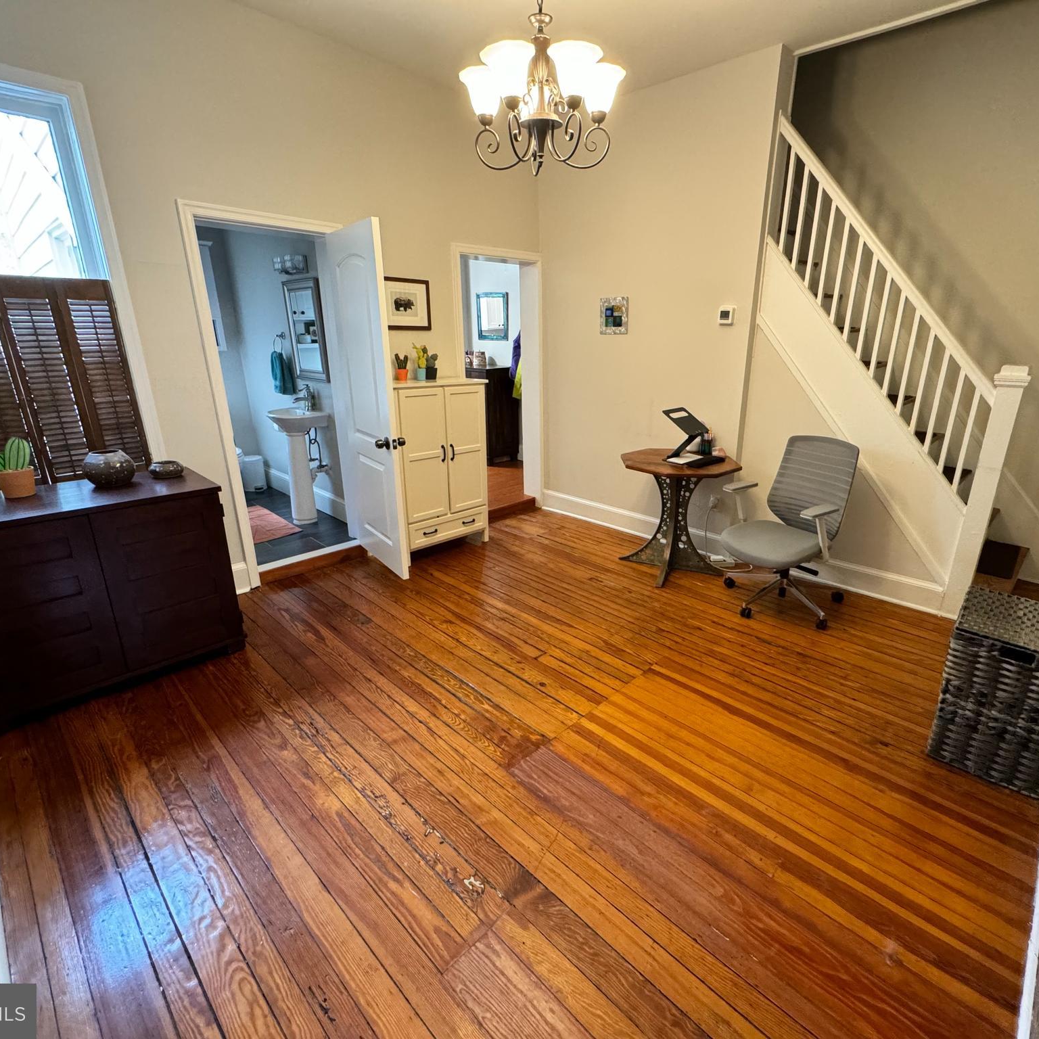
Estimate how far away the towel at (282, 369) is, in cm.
444.9
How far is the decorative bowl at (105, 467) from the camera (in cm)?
261.3
